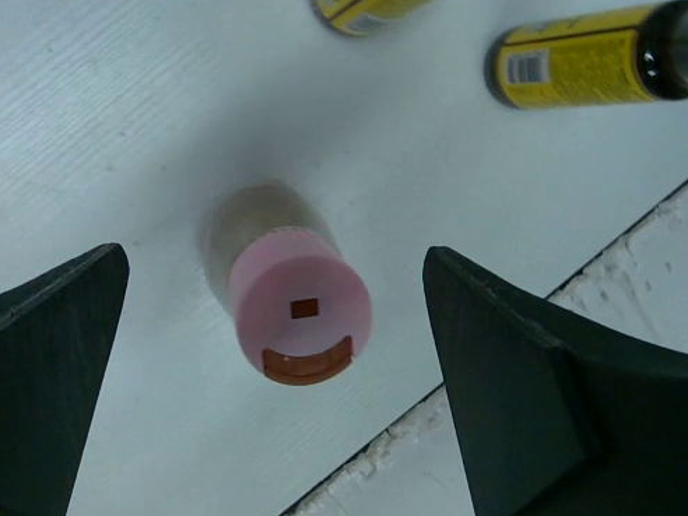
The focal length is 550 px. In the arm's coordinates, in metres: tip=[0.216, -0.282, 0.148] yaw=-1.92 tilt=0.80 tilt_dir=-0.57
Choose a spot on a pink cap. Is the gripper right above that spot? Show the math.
Pink cap: at (298, 318)
Where the gripper would land: (227, 201)
Offset right in the picture ≈ 0.011 m
Offset up in the picture ≈ -0.026 m
Picture right, in the arm's axes = (cos(yaw), sin(yaw)) = (cos(-1.92), sin(-1.92)) = (-0.342, -0.940)
Picture up, in the arm's axes = (-sin(yaw), cos(yaw)) = (0.940, -0.342)
Move = offset right × picture right + offset up × picture up = 0.011 × (-0.342, -0.940) + (-0.026) × (0.940, -0.342) = (-0.028, -0.001) m
Target = tip + move = (0.216, -0.282) + (-0.028, -0.001) = (0.188, -0.283) m
Length of the move = √((-0.028)² + (-0.001)²) = 0.028 m
Lined up (within 0.02 m)? 0.028 ≥ 0.02, so no
